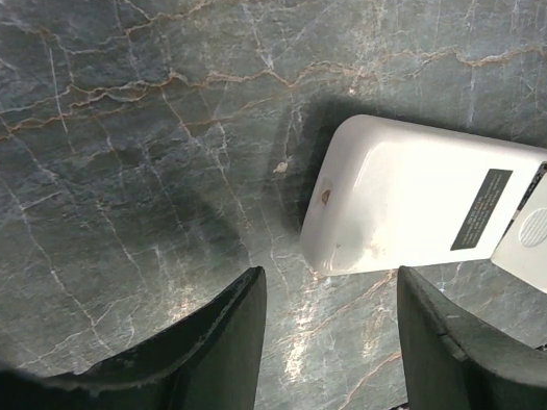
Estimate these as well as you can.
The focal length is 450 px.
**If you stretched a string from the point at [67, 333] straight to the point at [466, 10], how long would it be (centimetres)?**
approx 16.1 cm

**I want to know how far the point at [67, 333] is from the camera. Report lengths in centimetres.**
14.0 cm.

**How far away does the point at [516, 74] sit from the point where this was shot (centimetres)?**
Maybe 16.8 cm.

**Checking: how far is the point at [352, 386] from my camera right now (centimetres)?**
Somewhere near 22.7 cm.

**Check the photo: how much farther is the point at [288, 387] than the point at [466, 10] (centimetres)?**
It's 5.8 cm deeper.

